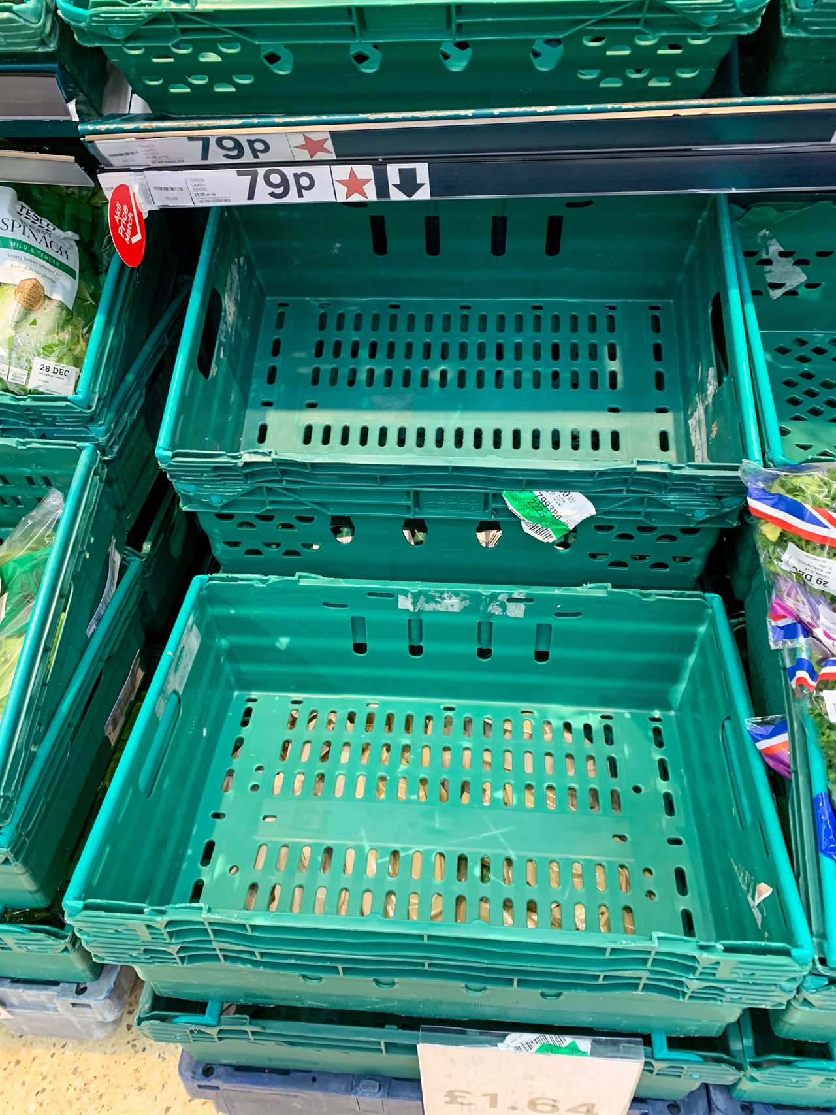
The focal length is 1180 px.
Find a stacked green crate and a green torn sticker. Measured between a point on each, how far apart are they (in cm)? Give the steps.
Stacked green crate: at (444, 810), depth ≈ 112.0 cm
Green torn sticker: at (548, 512), depth ≈ 104.8 cm
Gap across the image ≈ 29.5 cm
Depth gap = 112.0 - 104.8 = 7.2 cm
Distance = sqrt(gap across the image^2 + depth gap^2) = sqrt(29.5^2 + 7.2^2) = 30.4 cm
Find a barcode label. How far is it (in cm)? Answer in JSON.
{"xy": [108, 586], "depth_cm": 116.6}
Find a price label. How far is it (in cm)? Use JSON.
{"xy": [214, 149], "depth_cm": 99.4}
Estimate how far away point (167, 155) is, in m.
1.004
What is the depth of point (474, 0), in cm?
89.3
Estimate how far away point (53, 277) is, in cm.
115.9
